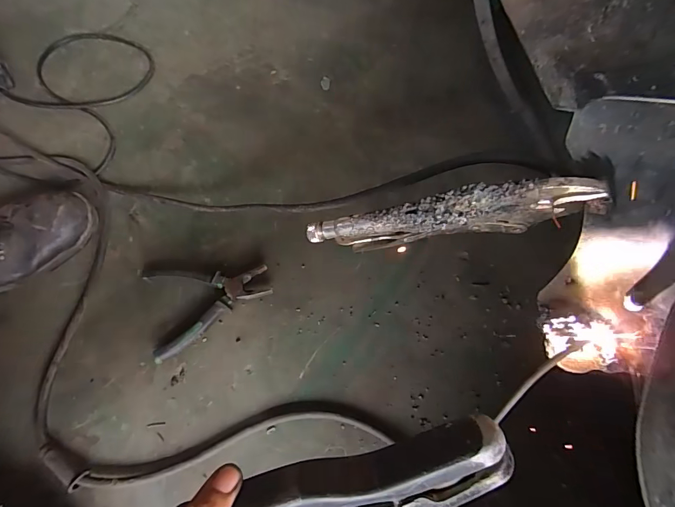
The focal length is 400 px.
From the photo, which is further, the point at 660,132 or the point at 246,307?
the point at 246,307

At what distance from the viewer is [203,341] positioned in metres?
0.513

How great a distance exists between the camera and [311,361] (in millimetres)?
504

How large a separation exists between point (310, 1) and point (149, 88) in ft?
1.200

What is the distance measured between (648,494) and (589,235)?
0.465ft

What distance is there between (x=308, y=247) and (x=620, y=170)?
1.261 ft

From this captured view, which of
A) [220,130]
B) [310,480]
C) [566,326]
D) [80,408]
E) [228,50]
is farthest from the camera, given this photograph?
[228,50]

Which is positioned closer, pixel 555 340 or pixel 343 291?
pixel 555 340

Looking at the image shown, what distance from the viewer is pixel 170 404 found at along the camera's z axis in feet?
1.580

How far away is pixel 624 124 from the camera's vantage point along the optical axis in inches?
10.05

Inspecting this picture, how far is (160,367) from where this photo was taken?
1.634ft

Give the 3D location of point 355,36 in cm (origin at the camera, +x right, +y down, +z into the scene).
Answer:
(3.4, -41.0, 74.9)

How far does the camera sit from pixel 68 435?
46.4 centimetres

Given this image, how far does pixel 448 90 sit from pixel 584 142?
17.84 inches

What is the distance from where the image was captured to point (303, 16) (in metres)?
0.779

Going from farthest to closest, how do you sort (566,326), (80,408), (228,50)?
(228,50), (80,408), (566,326)

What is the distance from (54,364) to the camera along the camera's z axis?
49.3cm

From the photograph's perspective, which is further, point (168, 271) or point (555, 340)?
point (168, 271)

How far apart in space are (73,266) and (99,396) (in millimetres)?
187

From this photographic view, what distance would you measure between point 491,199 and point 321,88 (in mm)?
513

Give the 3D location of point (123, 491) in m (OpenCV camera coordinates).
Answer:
(-0.245, 0.273, 0.454)

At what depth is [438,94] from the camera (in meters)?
0.670

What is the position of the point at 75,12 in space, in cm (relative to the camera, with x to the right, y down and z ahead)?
(-50.3, -46.1, 75.9)
